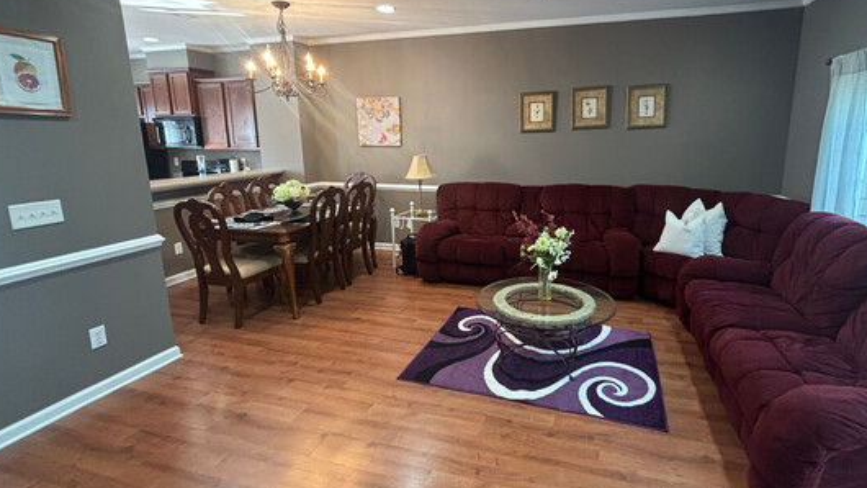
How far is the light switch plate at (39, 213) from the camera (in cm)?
206.8
